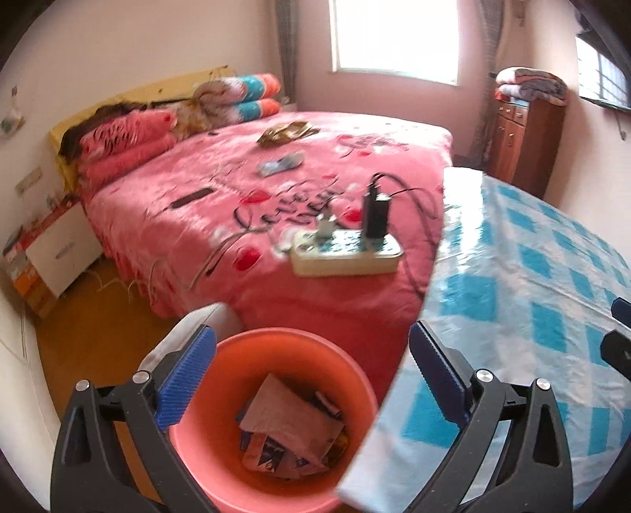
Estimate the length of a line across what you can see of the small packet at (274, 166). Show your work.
Real size ≈ 15.4 cm
Edges: (258, 171), (304, 157)
Size in pixels = √((304 − 258)² + (171 − 157)²) = 48 px
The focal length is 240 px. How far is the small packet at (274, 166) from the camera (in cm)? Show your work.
Distance = focal length × real size ÷ size in pixels = 240 × 15.4 ÷ 48 = 77.0 cm
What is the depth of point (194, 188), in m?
0.693
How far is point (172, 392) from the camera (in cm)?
6.5
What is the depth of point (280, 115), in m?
1.737
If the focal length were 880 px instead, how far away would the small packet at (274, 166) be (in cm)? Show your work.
Distance = focal length × real size ÷ size in pixels = 880 × 15.4 ÷ 48 = 282.3 cm
